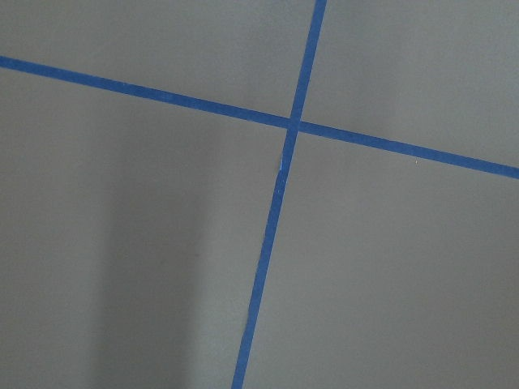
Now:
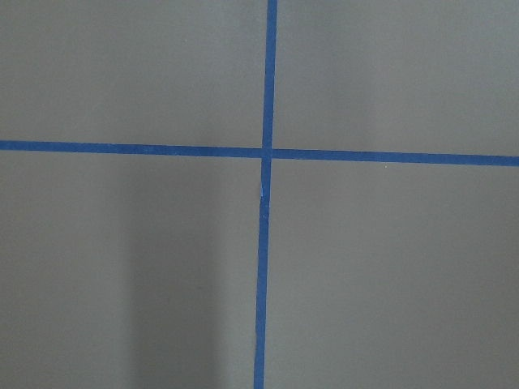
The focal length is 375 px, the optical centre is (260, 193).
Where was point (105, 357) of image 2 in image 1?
[83, 312]
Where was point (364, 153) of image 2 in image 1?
[396, 143]
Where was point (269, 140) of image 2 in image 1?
[299, 112]
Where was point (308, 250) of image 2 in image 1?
[318, 235]
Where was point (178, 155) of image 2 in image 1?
[198, 109]
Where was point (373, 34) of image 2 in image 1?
[429, 17]
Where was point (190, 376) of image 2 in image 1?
[171, 345]
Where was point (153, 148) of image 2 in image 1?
[171, 97]
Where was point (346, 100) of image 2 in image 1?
[388, 83]
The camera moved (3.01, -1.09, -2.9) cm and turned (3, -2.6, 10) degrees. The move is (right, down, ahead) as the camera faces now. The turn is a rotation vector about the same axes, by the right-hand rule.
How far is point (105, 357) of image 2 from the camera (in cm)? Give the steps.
Match in image 1: (83, 312)
Lens distortion: small
With the camera's turn undone = (83, 312) rotated by (-3, 2.6, -10) degrees = (125, 359)
Disparity in x = 125 − 105 = 20 px
Pixels from centre = 125 − 260 = -135 px
Depth = (focal length × move right − pixels from centre × move ahead) / disparity = (375 × 3.01 − (-135) × (-2.9)) / 20 = (1128.75 − 391.5) / 20 = 737.25 / 20 = 36.9 cm
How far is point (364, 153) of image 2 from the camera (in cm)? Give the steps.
Match in image 1: (396, 143)
Lens distortion: small
With the camera's turn undone = (396, 143) rotated by (-3, 2.6, -10) degrees = (405, 138)
Disparity in x = 405 − 364 = 41 px
Pixels from centre = 405 − 260 = 145 px
Depth = (focal length × move right − pixels from centre × move ahead) / disparity = (375 × 3.01 − 145 × (-2.9)) / 41 = (1128.75 − (-420.5)) / 41 = 1549.25 / 41 = 37.8 cm
